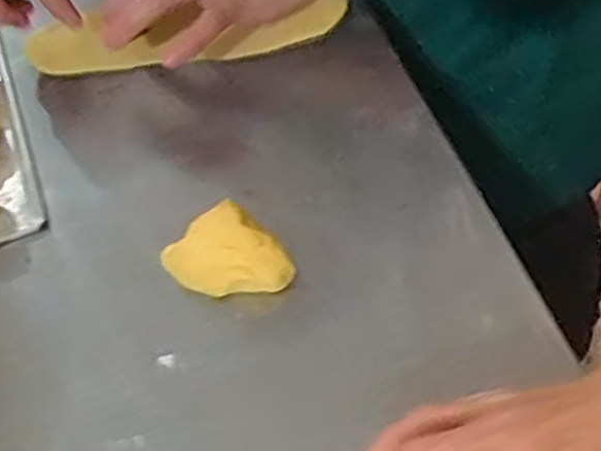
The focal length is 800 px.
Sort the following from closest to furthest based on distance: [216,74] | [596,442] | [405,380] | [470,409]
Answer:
[596,442] → [470,409] → [405,380] → [216,74]

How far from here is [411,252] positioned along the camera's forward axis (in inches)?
18.29

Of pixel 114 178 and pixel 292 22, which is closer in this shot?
pixel 114 178

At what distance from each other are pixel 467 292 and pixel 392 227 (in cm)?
6.2

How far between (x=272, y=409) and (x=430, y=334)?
9.3cm

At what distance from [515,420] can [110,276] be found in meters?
0.24

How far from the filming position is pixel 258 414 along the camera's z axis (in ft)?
1.34

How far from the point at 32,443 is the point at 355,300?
0.603 feet

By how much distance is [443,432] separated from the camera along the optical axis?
32.5 centimetres

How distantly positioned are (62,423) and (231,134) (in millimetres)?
210

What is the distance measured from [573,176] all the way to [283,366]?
1.572ft

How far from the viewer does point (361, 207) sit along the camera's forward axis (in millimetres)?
482

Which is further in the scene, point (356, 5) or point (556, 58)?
point (556, 58)

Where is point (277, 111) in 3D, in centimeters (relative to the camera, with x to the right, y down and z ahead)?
(-1.6, -7.6, 53.1)

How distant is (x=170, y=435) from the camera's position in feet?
1.33

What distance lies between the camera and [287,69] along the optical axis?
1.813 ft

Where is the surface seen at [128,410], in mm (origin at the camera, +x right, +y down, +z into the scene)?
(-89, 95, 413)

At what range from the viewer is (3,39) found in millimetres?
577

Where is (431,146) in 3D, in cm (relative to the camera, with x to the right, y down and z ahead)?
(8.1, -4.9, 49.6)

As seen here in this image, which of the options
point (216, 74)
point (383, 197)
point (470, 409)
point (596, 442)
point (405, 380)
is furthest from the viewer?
point (216, 74)

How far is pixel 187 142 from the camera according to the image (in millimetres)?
517

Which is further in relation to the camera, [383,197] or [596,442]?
[383,197]

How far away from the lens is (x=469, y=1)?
25.14 inches
